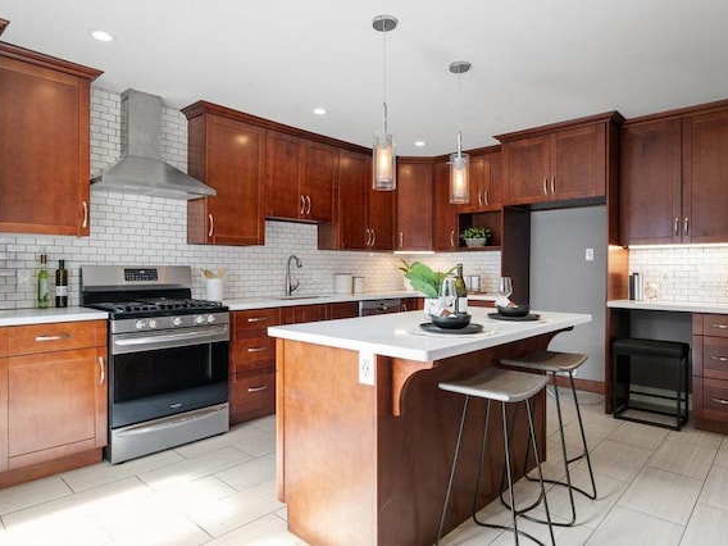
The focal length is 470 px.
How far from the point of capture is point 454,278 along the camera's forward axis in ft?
7.78

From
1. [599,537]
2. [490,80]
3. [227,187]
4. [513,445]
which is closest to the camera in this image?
[599,537]

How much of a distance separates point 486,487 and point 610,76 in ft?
9.20

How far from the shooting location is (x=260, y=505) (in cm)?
251

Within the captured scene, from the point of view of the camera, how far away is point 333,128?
458 centimetres

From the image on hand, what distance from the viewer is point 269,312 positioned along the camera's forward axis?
3935mm

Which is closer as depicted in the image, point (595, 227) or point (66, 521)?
point (66, 521)

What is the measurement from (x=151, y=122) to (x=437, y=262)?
3701 mm

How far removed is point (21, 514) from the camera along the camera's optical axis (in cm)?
247

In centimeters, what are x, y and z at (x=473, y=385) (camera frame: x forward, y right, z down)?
(197, 46, 47)

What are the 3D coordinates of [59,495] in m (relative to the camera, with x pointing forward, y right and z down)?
(2.67, -1.68, 1.23)

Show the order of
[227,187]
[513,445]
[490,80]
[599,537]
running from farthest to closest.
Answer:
[227,187] → [490,80] → [513,445] → [599,537]

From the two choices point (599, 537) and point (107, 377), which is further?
point (107, 377)

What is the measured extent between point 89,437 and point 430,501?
219cm

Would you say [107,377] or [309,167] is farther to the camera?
[309,167]

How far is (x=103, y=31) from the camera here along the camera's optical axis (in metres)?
2.73

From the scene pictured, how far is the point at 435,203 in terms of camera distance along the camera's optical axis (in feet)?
18.8

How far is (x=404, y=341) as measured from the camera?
184cm

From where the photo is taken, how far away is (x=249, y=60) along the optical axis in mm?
3088

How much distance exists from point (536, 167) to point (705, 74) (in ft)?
5.02

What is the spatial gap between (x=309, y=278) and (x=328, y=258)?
14.4 inches

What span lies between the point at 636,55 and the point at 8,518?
436 centimetres

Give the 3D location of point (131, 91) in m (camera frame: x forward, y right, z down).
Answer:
(3.60, -1.74, -1.36)
